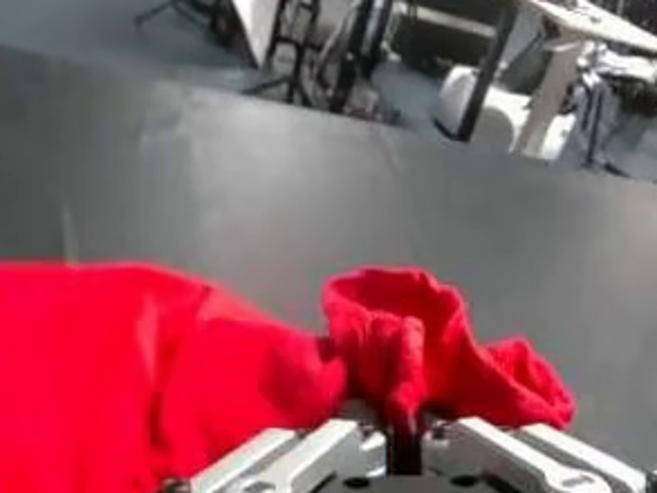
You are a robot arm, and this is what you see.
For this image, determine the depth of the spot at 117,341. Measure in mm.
259 mm

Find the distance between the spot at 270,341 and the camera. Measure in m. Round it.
0.26 m

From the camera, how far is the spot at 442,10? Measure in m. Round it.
3.97 m

